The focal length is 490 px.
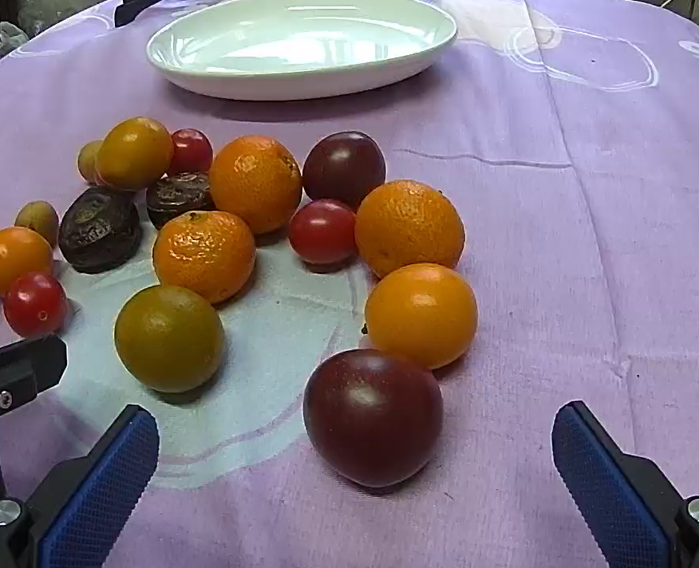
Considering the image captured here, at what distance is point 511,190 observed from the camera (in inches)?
9.86

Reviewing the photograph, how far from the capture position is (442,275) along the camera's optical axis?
0.537 feet

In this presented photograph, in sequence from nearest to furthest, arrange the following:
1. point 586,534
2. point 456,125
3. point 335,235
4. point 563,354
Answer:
1. point 586,534
2. point 563,354
3. point 335,235
4. point 456,125

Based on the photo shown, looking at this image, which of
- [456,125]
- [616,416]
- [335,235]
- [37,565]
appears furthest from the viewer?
[456,125]

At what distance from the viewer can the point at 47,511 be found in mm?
66

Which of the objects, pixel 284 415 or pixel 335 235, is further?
pixel 335 235

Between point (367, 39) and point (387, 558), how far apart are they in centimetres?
40.8

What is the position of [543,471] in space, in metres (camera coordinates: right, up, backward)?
(0.062, -0.061, -0.143)

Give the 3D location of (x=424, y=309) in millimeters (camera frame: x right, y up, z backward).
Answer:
(24, -8, -158)

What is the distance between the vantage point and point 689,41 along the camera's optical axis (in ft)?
1.41

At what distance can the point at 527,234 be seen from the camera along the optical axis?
225 mm

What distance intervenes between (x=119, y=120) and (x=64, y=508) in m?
0.33

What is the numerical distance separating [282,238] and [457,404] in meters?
0.11

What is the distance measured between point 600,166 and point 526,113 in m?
0.07

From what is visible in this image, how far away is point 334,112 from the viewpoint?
0.31 meters

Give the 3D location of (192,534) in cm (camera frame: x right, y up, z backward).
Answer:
(-4.9, -7.8, -13.3)

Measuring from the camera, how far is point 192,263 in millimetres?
183

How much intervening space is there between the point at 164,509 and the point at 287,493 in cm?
4.1

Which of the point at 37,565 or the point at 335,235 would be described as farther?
the point at 335,235

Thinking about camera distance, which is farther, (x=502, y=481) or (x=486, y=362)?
(x=486, y=362)

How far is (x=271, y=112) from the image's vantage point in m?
0.31

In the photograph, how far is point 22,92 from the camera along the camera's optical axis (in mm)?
384
